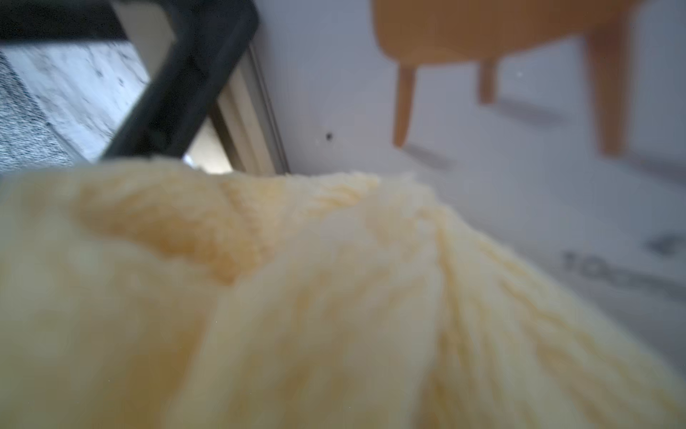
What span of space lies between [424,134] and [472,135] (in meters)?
0.012

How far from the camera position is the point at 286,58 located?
80 mm

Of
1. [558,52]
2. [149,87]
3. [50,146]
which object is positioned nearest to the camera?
[558,52]

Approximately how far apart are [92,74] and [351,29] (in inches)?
7.33

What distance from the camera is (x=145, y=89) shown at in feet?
0.217

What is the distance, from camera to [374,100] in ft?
0.229

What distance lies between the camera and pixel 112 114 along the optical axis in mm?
165

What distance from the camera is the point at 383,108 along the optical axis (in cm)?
6.9

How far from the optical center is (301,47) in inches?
2.93

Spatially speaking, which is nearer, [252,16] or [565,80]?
[565,80]

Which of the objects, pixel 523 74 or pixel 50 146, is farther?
pixel 50 146

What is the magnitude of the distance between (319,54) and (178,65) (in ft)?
0.132

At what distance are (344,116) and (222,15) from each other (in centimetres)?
4.4

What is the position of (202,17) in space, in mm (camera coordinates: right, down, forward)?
(-38, -52, 69)

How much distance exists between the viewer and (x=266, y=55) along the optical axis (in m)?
0.084

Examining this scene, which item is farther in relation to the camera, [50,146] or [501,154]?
[50,146]

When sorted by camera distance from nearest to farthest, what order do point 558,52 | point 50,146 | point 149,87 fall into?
point 558,52 → point 149,87 → point 50,146

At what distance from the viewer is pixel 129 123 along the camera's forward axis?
0.066m

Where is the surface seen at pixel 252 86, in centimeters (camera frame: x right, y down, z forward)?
(-3.1, -4.4, 9.1)

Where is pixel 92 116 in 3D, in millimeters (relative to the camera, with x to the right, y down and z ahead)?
(-195, -70, 193)

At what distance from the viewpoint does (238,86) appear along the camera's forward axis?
0.289ft
